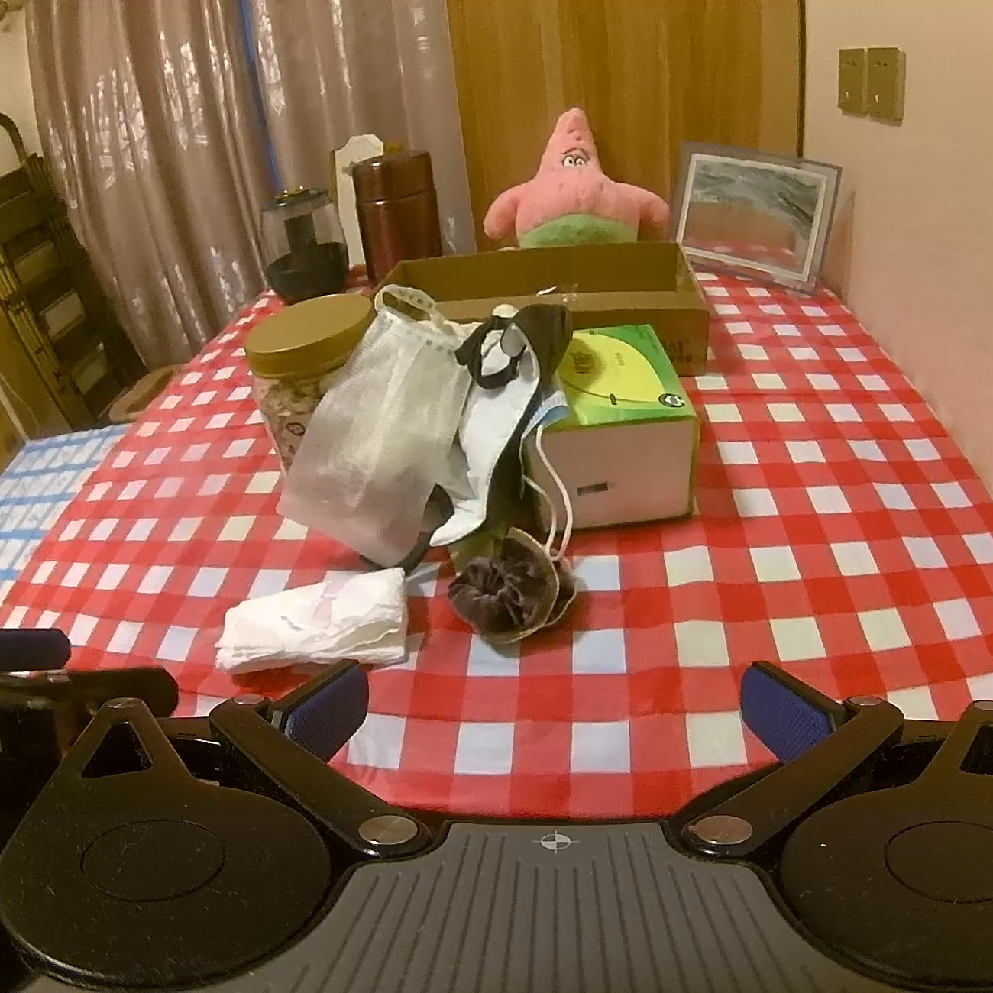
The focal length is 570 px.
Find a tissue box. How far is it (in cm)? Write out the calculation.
Pixel: (622, 453)
Edge pixels: (544, 433), (696, 416)
Apparent size = sqrt((696 - 544)^2 + (433 - 416)^2) = 153 px
Actual size: about 8.4 cm
Distance = focal length * actual size / apparent size = 570 * 8.4 / 153 = 31.3 cm
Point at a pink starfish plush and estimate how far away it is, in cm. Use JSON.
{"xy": [570, 205], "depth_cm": 62.6}
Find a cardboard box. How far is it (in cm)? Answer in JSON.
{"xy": [622, 284], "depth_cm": 63.4}
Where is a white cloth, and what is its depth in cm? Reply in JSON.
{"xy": [337, 619], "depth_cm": 29.2}
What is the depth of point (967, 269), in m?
0.351
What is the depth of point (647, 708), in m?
0.265
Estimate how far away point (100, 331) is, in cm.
173.1
